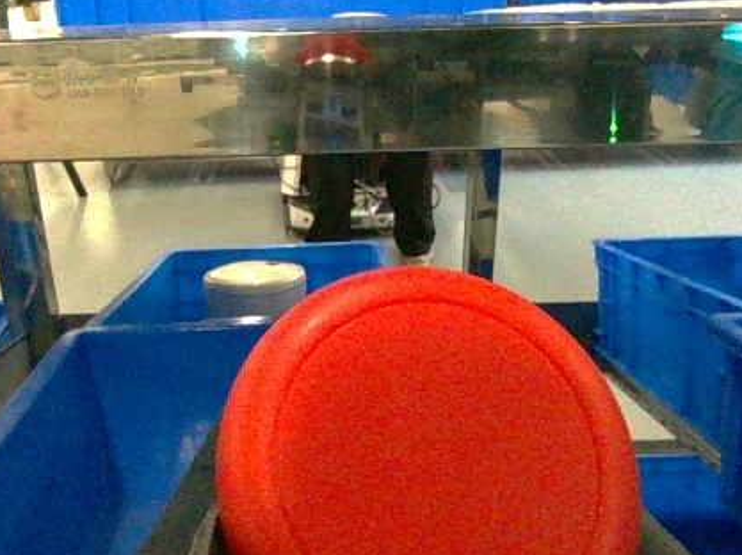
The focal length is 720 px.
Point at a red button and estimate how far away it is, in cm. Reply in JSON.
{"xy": [429, 468], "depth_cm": 6.4}
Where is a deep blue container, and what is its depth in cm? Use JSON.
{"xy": [169, 296], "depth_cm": 101.5}
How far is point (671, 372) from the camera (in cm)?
85.5
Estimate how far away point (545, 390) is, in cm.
6.6
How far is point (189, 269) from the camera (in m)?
1.069
